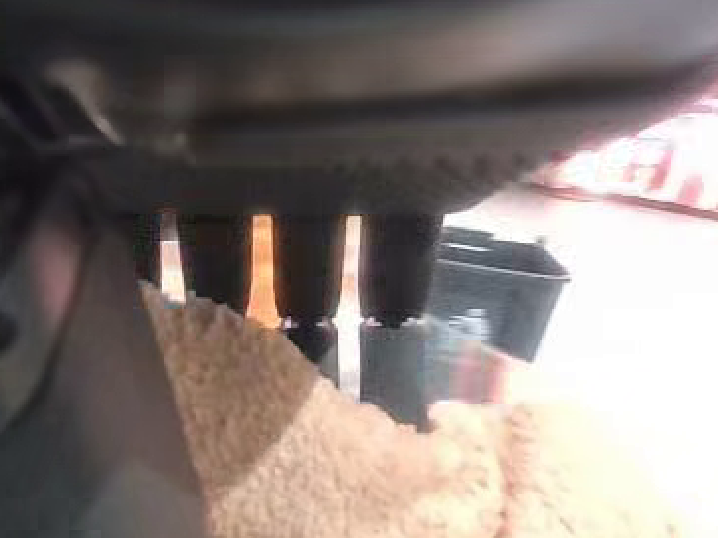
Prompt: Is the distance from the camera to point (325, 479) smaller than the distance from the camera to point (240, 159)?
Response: No

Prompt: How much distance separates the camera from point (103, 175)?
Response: 62 millimetres

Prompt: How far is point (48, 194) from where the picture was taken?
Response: 48 millimetres

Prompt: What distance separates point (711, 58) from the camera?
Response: 64 millimetres

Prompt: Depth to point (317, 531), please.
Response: 80 millimetres

